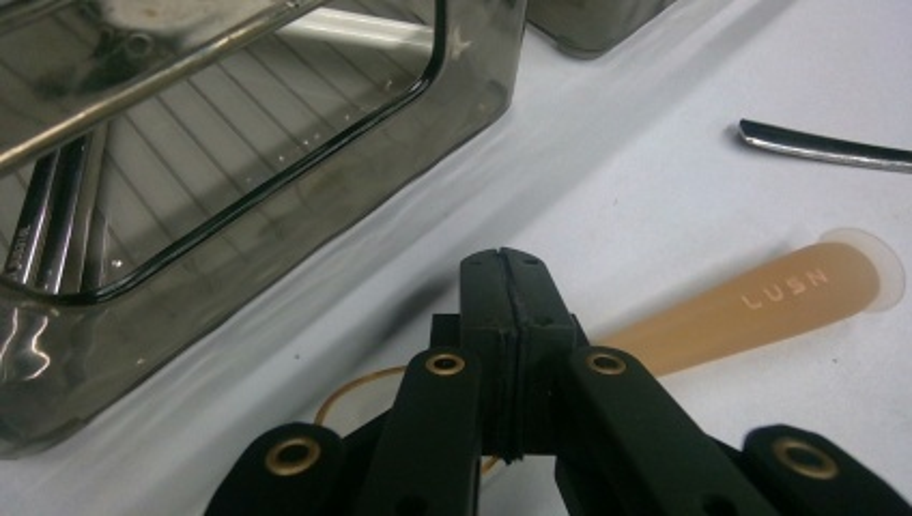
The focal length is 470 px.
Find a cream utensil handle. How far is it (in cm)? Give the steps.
Position in the image: (837, 278)
Endpoints: (742, 277), (762, 345)
Span in pixels = √((762 - 742)² + (345 - 277)²) = 71 px
True span ≈ 1.7 cm
Distance from the camera = focal length · true span / span in pixels = 470 · 1.7 / 71 = 11.3 cm
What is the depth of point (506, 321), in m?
0.077
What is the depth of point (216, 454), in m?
0.102
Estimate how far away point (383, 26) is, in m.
0.158
